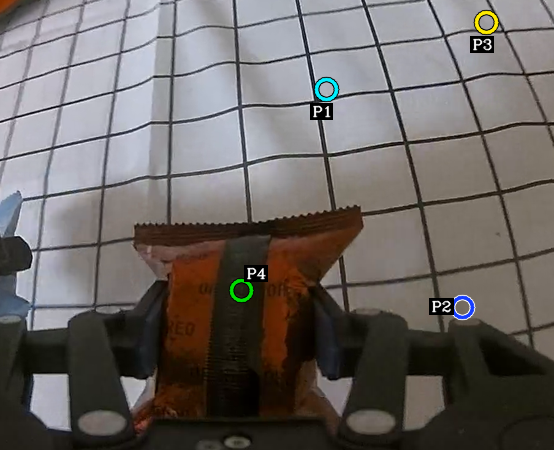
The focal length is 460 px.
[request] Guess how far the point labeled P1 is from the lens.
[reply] 27.3 cm
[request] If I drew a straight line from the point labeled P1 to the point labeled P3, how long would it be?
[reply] 13.0 cm
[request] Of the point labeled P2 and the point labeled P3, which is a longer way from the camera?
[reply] the point labeled P3
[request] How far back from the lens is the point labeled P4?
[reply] 11.1 cm
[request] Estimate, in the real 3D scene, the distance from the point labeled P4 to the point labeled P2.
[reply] 14.9 cm
